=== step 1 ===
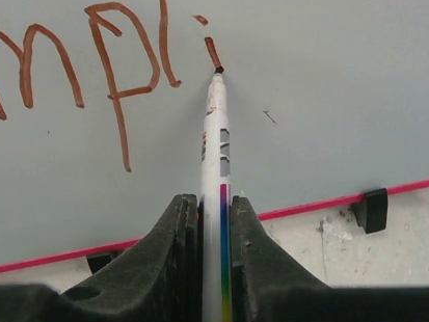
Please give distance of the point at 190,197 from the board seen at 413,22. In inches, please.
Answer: 5.2
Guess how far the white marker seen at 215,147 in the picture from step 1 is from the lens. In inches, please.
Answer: 6.3
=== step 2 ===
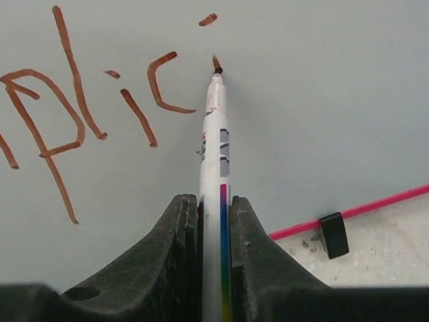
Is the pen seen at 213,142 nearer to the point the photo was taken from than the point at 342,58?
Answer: Yes.
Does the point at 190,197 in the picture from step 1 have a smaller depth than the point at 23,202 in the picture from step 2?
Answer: Yes.
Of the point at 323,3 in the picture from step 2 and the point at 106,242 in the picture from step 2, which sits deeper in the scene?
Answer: point at 106,242 in the picture from step 2
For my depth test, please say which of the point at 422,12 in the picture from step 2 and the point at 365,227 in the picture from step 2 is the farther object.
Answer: point at 365,227 in the picture from step 2
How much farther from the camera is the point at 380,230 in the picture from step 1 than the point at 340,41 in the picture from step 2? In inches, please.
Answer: 3.2
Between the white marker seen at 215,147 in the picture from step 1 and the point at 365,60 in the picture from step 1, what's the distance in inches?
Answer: 3.7
